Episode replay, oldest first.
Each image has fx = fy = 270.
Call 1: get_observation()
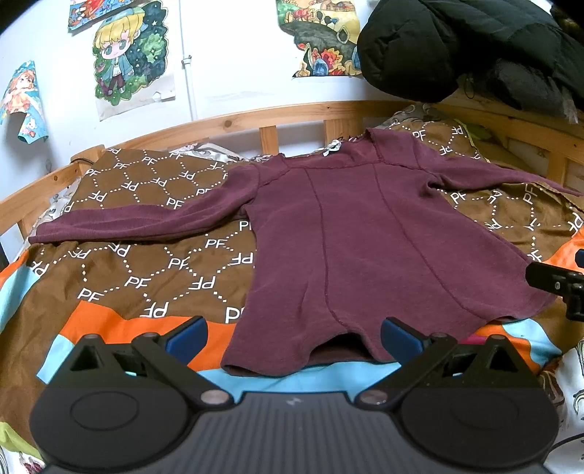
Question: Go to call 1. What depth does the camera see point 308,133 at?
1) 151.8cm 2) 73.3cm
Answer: 2) 73.3cm

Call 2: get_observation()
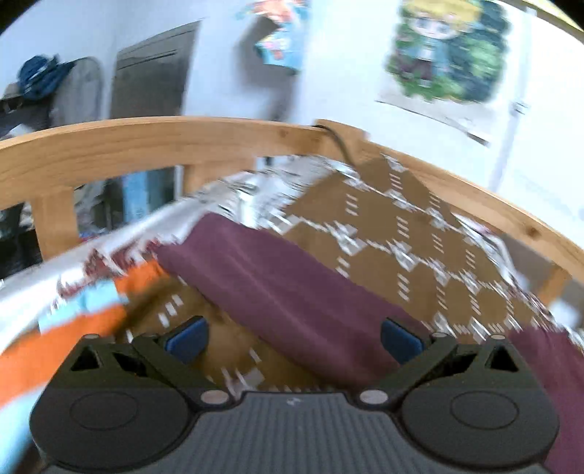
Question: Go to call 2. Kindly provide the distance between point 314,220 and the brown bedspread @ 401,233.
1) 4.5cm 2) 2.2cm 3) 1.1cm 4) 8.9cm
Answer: 4) 8.9cm

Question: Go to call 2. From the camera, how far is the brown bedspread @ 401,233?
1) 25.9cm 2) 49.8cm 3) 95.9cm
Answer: 1) 25.9cm

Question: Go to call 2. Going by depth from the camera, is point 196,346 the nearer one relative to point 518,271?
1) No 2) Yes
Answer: 2) Yes

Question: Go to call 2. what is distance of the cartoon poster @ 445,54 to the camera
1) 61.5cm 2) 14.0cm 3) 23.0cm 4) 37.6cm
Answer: 4) 37.6cm

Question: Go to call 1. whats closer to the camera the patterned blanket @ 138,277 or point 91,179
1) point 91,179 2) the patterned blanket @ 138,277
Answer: 2) the patterned blanket @ 138,277

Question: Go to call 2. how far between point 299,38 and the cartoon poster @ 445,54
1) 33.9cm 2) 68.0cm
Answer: 1) 33.9cm

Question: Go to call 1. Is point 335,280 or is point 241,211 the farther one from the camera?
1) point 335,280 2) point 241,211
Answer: 2) point 241,211

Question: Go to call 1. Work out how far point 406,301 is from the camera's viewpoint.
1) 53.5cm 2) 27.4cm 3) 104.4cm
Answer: 2) 27.4cm

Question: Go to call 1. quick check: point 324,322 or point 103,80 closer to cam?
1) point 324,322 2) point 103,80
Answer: 1) point 324,322

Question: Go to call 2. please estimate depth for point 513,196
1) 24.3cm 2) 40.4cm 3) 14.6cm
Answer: 2) 40.4cm

